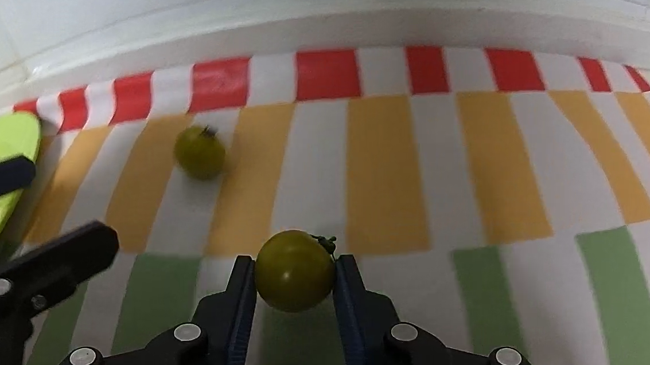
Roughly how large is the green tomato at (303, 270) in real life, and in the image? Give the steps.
Actual span ≈ 2.5 cm
Endpoints: (254, 270), (335, 271)
Span in pixels = √((335 − 254)² + (271 − 270)²) = 81 px
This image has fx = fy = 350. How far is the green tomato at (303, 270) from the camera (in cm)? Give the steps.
Depth = focal length × actual span / span in pixels = 350 × 2.5 / 81 = 10.8 cm
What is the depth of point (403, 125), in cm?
19.2
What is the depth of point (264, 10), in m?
0.221
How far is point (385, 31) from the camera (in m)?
0.217
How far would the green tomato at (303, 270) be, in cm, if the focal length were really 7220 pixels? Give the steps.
Depth = focal length × actual span / span in pixels = 7220 × 2.5 / 81 = 222.8 cm
